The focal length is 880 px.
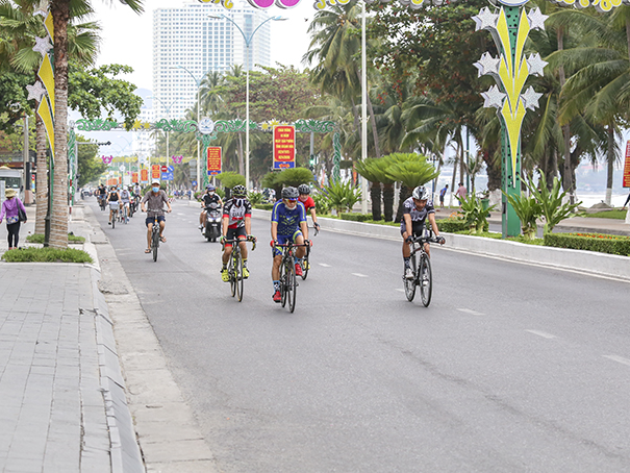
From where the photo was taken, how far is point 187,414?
21.7 ft

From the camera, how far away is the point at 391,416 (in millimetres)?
6403

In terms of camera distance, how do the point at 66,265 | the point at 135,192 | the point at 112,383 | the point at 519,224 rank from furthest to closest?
the point at 135,192 → the point at 519,224 → the point at 66,265 → the point at 112,383

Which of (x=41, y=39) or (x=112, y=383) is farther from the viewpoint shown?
(x=41, y=39)

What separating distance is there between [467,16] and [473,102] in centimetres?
634

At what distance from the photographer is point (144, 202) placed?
21.7m

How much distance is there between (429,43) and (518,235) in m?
21.8

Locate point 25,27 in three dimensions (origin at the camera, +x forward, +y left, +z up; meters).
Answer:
(21.32, 6.99, 5.04)

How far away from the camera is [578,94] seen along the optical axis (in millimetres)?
39726

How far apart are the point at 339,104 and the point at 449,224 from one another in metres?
54.5

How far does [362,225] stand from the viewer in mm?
32657

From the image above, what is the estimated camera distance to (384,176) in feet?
104

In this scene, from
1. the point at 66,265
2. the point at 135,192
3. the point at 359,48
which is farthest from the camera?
the point at 359,48

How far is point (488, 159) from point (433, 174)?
21.1 m

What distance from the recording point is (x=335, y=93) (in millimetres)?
62970

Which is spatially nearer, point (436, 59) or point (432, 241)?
point (432, 241)

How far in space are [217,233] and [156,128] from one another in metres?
39.4

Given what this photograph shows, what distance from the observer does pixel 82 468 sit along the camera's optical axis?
181 inches

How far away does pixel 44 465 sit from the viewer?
456cm

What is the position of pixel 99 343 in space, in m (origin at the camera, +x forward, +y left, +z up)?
(8.55, 2.09, -1.03)

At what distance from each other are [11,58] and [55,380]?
18898 millimetres

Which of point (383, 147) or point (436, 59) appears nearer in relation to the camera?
point (436, 59)

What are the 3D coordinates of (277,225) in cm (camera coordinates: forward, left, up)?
(1212, 51, 15)
